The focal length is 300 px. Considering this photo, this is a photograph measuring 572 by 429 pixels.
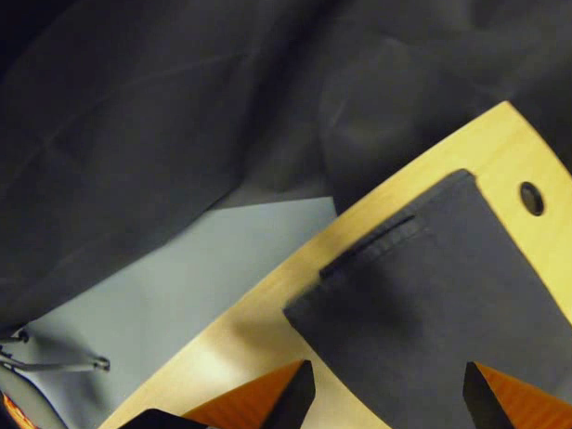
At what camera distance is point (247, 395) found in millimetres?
106

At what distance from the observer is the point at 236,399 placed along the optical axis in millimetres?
102

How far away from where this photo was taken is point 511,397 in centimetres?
6.9

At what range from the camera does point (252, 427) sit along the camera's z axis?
0.081m

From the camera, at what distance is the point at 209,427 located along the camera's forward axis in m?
0.076

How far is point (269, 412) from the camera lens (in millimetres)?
91

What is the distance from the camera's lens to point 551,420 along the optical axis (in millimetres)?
46
